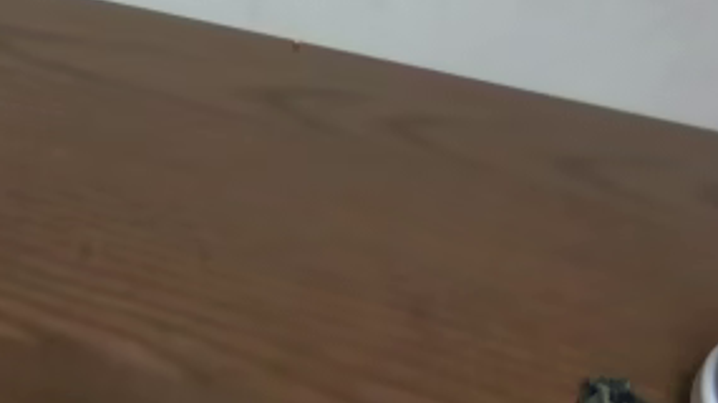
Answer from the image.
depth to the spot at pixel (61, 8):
565 mm.
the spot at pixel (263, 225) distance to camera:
414 mm.
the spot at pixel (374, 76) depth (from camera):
593 mm.
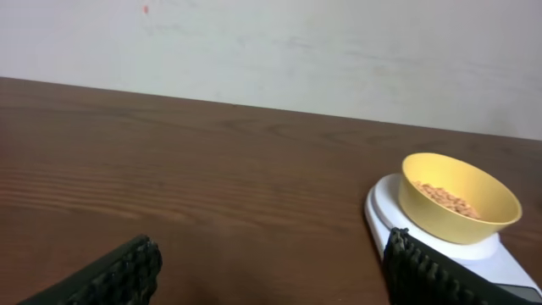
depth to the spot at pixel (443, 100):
629 mm.
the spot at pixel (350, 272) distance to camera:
286 mm.
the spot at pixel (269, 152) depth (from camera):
461 mm.
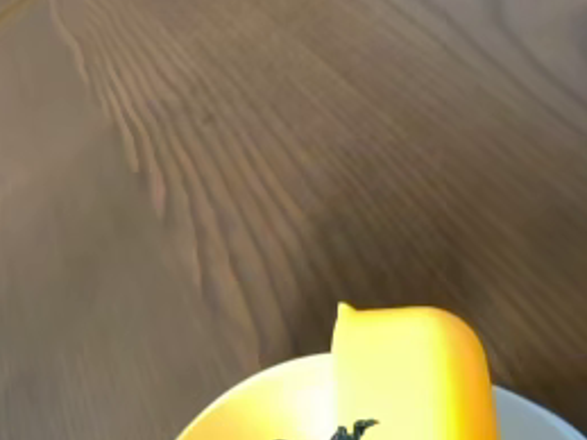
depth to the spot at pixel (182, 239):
430 mm.
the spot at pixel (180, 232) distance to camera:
436 mm.
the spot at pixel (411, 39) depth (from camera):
454 mm.
